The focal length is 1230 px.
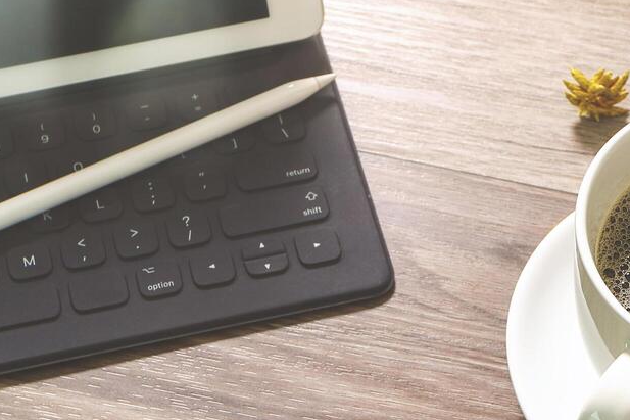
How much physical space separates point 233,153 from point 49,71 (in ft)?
0.32

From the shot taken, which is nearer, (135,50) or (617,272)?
(617,272)

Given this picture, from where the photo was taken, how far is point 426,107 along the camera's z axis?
641 mm

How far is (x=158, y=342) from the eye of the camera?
57 centimetres

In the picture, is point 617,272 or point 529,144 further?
point 529,144

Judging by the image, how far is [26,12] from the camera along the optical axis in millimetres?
607

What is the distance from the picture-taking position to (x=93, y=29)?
2.01 ft

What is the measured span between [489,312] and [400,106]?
0.13 m

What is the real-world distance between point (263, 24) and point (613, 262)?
0.23 m

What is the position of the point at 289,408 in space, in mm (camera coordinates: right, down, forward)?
(-11, 86, 545)

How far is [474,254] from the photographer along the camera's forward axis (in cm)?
59

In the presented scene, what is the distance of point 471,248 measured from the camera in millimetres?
589

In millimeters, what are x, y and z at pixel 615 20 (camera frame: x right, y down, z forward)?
(166, -104, 662)

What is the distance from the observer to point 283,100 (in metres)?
0.62

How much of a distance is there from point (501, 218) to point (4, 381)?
0.79 ft

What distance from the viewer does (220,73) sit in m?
0.64

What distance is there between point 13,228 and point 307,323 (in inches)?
5.8

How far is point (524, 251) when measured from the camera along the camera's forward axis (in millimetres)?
584

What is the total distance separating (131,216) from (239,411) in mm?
115

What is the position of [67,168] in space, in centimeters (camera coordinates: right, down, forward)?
(-12, -2, 61)

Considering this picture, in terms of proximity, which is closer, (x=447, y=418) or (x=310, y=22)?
(x=447, y=418)
